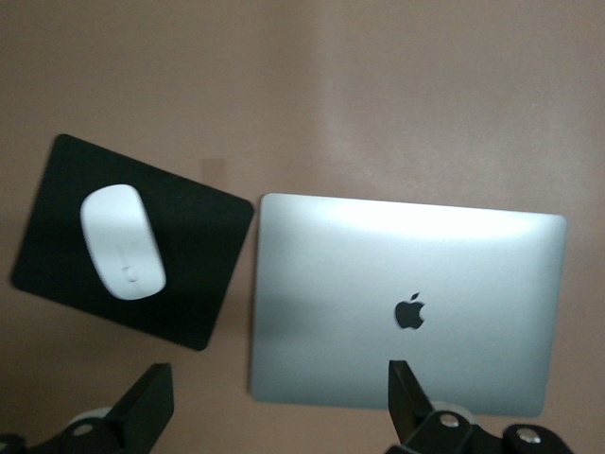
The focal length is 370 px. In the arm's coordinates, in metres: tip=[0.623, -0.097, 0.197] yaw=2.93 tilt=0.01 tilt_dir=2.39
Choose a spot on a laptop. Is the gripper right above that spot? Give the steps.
Laptop: pixel (369, 283)
Where the gripper would land: (293, 275)
Offset right in the picture ~ 0.075 m
Offset up in the picture ~ -0.010 m
Picture right, in the arm's axes = (cos(yaw), sin(yaw)) = (cos(2.93), sin(2.93)) = (-0.978, 0.210)
Picture up, in the arm's axes = (-sin(yaw), cos(yaw)) = (-0.210, -0.978)
Move = offset right * picture right + offset up * picture up = 0.075 * (-0.978, 0.210) + (-0.010) * (-0.210, -0.978) = (-0.071, 0.026) m
New position = tip + move = (0.623, -0.097) + (-0.071, 0.026) = (0.552, -0.071) m
Length of the move = sqrt((-0.071)**2 + 0.026**2) = 0.076 m
Lined up (within 0.02 m)? 0.076 >= 0.02, so no
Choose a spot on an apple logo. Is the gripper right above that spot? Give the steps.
Apple logo: pixel (408, 317)
Where the gripper would land: (293, 275)
Offset right in the picture ~ 0.115 m
Offset up in the picture ~ -0.045 m
Picture right, in the arm's axes = (cos(yaw), sin(yaw)) = (cos(2.93), sin(2.93)) = (-0.978, 0.210)
Picture up, in the arm's axes = (-sin(yaw), cos(yaw)) = (-0.210, -0.978)
Move = offset right * picture right + offset up * picture up = 0.115 * (-0.978, 0.210) + (-0.045) * (-0.210, -0.978) = (-0.103, 0.068) m
New position = tip + move = (0.623, -0.097) + (-0.103, 0.068) = (0.520, -0.029) m
Length of the move = sqrt((-0.103)**2 + 0.068**2) = 0.123 m
Lined up (within 0.02 m)? 0.123 >= 0.02, so no
